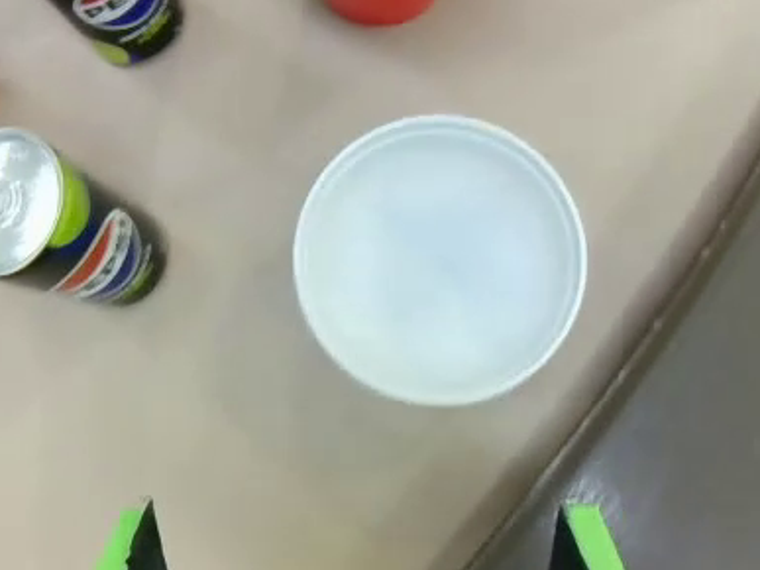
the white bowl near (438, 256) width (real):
11.4 cm.
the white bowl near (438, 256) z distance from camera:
31.3 cm.
